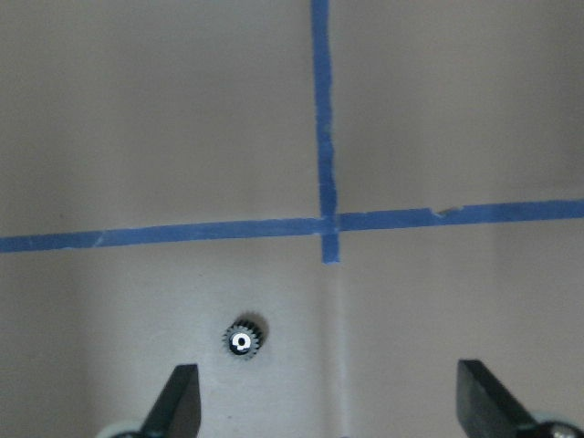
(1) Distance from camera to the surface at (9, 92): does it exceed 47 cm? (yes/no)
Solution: No
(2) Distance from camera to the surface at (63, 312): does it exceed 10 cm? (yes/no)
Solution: Yes
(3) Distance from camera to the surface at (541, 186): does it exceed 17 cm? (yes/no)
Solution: Yes
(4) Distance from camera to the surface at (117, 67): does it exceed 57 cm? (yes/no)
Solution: No
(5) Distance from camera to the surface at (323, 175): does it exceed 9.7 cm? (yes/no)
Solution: Yes
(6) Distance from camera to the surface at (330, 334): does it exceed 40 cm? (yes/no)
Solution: No
